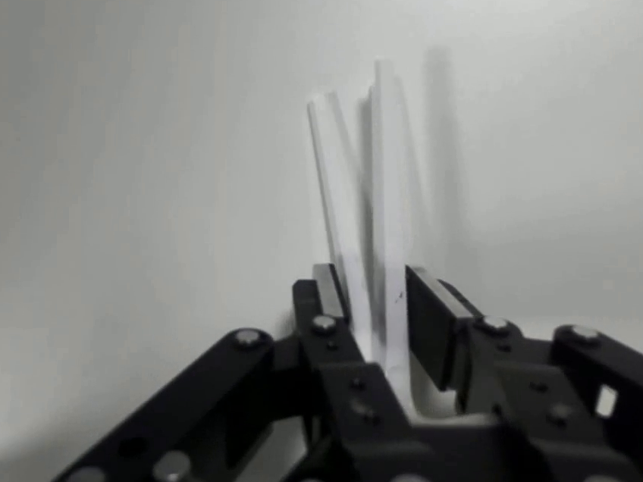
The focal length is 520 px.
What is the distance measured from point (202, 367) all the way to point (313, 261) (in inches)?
3.00

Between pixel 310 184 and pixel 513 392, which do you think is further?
pixel 310 184

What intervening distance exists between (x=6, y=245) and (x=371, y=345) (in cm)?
14.0

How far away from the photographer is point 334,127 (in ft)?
0.58

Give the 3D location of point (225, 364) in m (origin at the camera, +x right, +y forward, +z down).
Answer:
(-0.021, 0.109, 0.026)

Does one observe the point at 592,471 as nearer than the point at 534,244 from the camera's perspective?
Yes

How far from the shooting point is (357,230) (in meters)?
0.18

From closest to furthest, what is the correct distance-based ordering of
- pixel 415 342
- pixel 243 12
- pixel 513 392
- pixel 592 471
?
pixel 592 471 → pixel 513 392 → pixel 415 342 → pixel 243 12

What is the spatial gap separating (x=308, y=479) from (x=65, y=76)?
173 millimetres

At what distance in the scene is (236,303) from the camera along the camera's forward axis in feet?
0.59

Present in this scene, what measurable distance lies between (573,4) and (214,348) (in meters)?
0.15

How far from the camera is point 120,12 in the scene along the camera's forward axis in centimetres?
18.5

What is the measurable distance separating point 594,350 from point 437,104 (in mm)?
91

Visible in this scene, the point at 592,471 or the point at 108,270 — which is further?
the point at 108,270

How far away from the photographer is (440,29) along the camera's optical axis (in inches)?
6.94

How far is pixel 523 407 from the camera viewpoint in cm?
9.1

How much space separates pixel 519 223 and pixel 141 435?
0.13 meters

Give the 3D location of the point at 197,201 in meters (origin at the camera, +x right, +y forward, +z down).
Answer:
(-0.044, 0.182, -0.014)

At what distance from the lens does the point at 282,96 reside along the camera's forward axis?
7.08 inches

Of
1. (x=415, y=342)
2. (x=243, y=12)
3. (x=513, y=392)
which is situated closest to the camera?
(x=513, y=392)

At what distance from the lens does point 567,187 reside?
172 millimetres

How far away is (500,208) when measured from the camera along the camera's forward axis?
0.17 m

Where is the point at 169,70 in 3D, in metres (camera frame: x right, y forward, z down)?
(-0.055, 0.183, -0.062)
